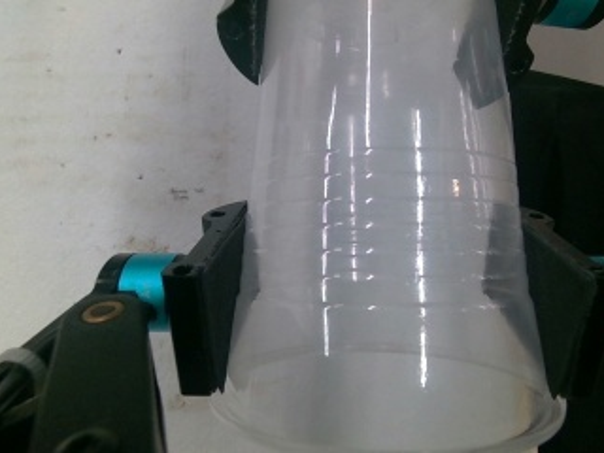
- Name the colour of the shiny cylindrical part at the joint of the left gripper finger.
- Teal blue
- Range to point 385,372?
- 6.6 cm
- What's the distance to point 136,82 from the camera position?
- 21.7 cm
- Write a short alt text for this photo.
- A robot gripper with black fingers holds a clear plastic cup over a pale, marked surface.
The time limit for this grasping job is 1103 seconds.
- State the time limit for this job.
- 1103 seconds
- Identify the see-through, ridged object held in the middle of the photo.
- It is a clear plastic cup.
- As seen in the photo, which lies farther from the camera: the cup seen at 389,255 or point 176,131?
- point 176,131
